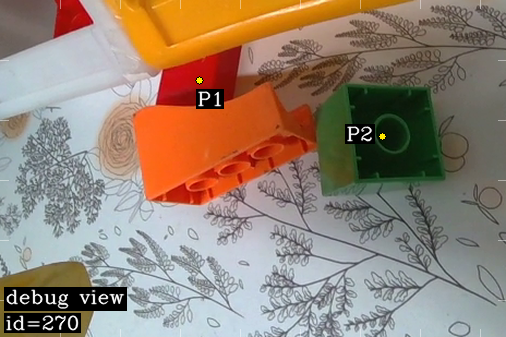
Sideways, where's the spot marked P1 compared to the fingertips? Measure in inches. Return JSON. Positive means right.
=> {"right_in": -1.7}
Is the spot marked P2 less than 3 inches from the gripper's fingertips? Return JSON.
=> {"estimate": true}
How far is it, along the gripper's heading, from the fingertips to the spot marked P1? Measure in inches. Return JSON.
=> {"estimate_in": 4.1}
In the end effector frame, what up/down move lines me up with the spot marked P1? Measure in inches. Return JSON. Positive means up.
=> {"up_in": 0.3}
